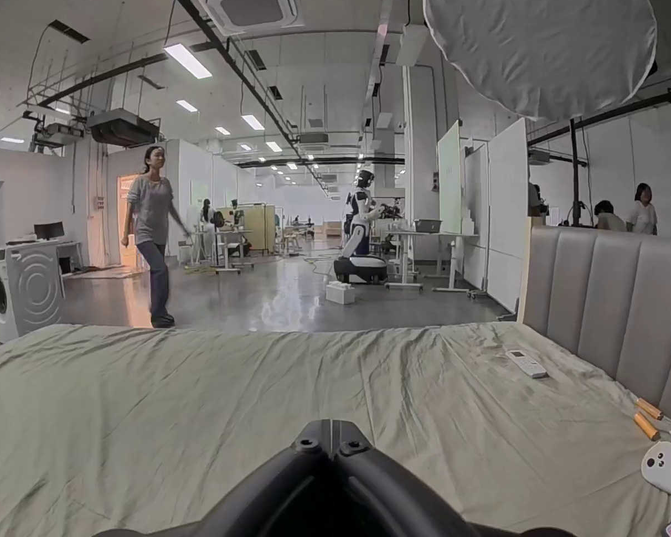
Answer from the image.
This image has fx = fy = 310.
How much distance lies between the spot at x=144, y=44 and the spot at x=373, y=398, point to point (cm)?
674.8 cm.
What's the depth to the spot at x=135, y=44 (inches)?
161.9 in.
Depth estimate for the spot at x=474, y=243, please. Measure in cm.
375.4 cm.
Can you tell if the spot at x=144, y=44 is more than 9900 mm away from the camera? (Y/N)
N.
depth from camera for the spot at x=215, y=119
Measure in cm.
715.2 cm.
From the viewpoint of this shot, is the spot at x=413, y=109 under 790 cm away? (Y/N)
Y.
